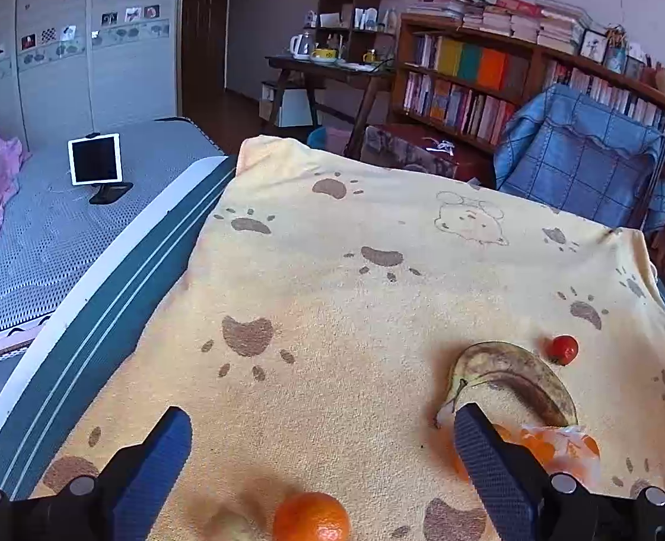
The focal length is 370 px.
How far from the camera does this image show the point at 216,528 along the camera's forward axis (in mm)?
143

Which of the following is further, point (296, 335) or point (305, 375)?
point (296, 335)

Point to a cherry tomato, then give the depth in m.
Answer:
[562,348], 0.272 m

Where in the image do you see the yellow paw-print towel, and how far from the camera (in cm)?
(385, 297), 31.4 cm

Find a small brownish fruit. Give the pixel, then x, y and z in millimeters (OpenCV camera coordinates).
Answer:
(231, 534), at (-50, 129, 141)

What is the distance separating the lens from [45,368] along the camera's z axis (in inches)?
8.82

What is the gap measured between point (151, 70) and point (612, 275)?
356.1cm

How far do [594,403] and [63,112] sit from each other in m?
3.78

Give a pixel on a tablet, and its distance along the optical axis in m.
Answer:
[95, 158], 1.009 m

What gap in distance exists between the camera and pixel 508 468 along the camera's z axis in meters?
0.07

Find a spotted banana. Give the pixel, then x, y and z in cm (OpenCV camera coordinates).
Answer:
(515, 374), at (14.0, 7.6, 24.6)

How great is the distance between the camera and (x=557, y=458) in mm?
165

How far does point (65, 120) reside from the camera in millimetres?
2474

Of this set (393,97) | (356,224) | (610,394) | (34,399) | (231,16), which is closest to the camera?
(34,399)

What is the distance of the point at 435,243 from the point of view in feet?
1.29

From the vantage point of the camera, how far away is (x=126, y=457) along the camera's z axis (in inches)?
2.85

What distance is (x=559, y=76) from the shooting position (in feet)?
3.56

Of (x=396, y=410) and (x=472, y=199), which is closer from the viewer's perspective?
(x=396, y=410)

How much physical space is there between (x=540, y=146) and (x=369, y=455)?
1.23 meters

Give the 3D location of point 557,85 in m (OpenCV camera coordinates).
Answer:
(0.769, -0.660, 0.967)

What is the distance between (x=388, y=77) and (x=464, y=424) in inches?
80.71

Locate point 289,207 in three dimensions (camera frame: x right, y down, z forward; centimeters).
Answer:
(-5.0, -7.4, 42.4)
